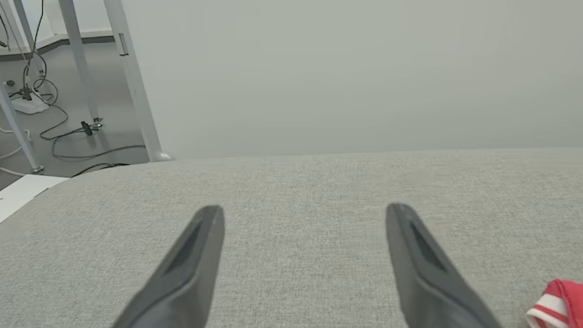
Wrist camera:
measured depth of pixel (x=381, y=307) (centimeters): 24.8
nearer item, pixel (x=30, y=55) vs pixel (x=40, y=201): pixel (x=40, y=201)
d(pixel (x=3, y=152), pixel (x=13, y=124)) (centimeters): 26.1
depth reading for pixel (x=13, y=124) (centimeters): 125.7
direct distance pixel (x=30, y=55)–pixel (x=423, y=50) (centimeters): 268.1
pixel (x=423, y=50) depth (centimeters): 60.1
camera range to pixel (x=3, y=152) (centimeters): 144.1
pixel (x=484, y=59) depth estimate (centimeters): 59.5
